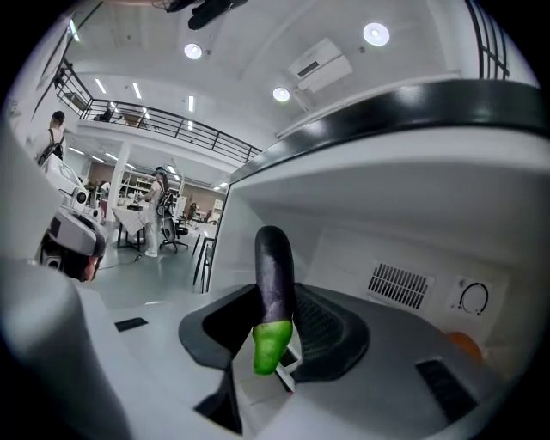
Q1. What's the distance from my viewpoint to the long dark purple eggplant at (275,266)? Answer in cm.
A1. Somewhere near 10cm.

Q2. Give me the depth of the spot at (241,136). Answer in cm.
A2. Around 391cm.

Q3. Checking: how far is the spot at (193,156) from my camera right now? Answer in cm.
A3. I'd estimate 329cm.

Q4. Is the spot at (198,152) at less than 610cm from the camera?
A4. Yep

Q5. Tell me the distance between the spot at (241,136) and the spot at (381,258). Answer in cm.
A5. Somewhere around 494cm.

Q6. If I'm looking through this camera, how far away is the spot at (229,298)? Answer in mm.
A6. The camera is 74mm from the spot at (229,298).

